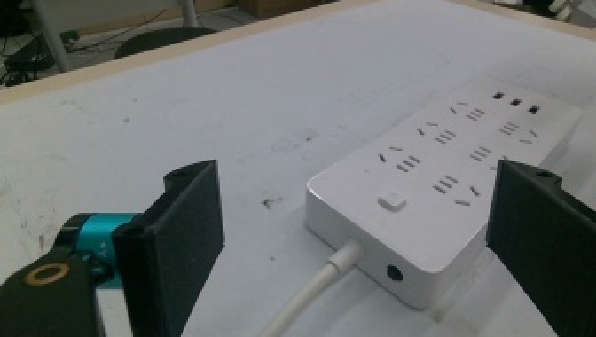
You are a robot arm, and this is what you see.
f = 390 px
Query: Find the depth of the strip at (451, 188). Use centimeters. A rough figure will do. Just the number.
Result: 21
Query: What is the depth value of the spot at pixel (394, 114) (centimeters)? A rough figure will do. Just the number.
Result: 33
Query: The spot at pixel (527, 334): less than 38 cm from camera? (Y/N)
Result: Y
